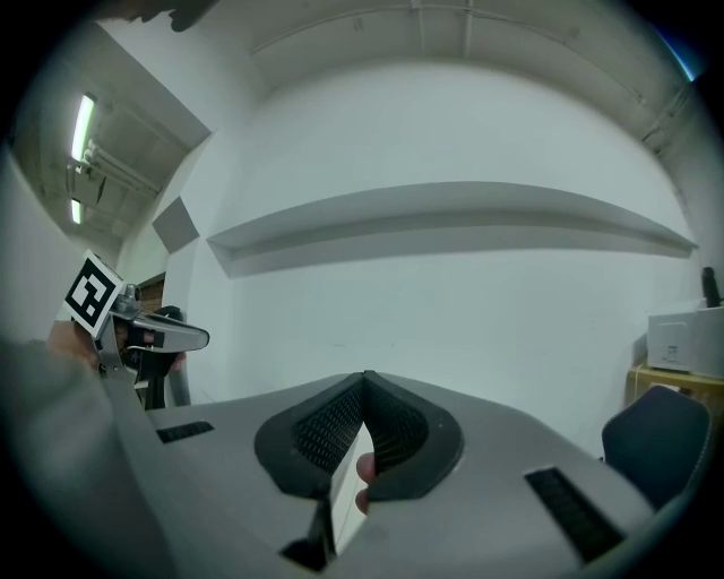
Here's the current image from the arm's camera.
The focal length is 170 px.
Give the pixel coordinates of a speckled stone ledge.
I don't see any speckled stone ledge in this image.
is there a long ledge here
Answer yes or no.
Yes.
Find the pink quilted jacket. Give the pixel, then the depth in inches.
I can't answer that: there isn't a pink quilted jacket in the photo.
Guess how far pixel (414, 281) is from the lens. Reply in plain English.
Roughly 20.6 inches.
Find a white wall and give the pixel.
(453, 304)
